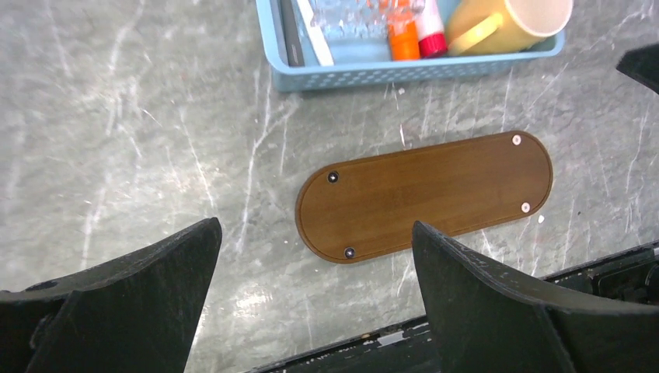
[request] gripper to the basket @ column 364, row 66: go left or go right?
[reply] right
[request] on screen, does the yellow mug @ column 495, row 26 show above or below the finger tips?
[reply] above
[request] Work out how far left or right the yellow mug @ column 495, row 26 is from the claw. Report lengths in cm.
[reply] 15.0 centimetres to the right
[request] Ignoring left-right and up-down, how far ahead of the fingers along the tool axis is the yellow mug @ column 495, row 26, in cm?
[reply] 21.5 centimetres
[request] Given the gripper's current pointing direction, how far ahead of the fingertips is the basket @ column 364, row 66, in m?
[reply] 0.176 metres
